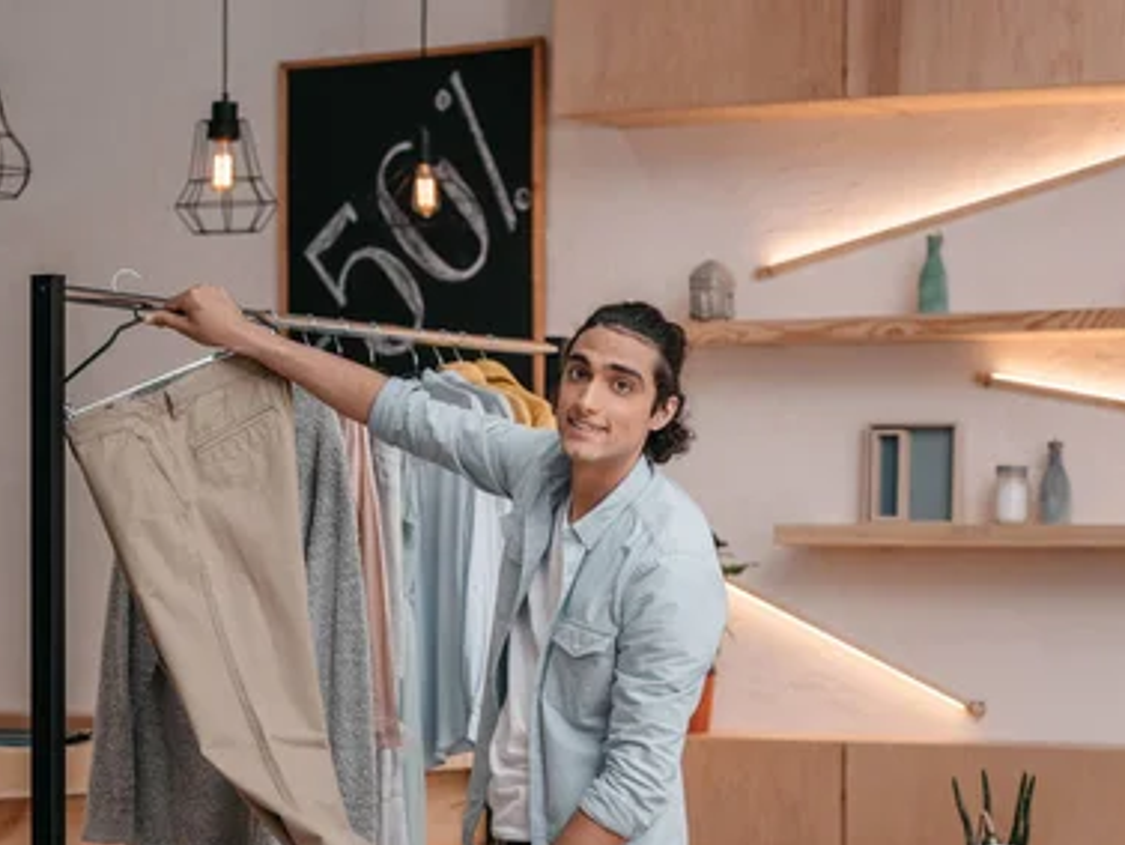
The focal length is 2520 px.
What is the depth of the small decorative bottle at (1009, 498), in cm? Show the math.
Endpoints: (1011, 464), (1011, 524)
Real size ≈ 14.1 cm
Apparent size = 524 - 464 = 60 px
Distance = focal length * real size / apparent size = 2520 * 14.1 / 60 = 592.2 cm
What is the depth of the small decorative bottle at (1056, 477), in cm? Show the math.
Endpoints: (1054, 439), (1054, 524)
Real size ≈ 20.0 cm
Apparent size = 524 - 439 = 85 px
Distance = focal length * real size / apparent size = 2520 * 20.0 / 85 = 592.9 cm
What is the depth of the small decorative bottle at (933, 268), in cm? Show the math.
Endpoints: (933, 233), (932, 315)
Real size ≈ 19.6 cm
Apparent size = sqrt((933 - 932)^2 + (315 - 233)^2) = 82 px
Distance = focal length * real size / apparent size = 2520 * 19.6 / 82 = 602.3 cm
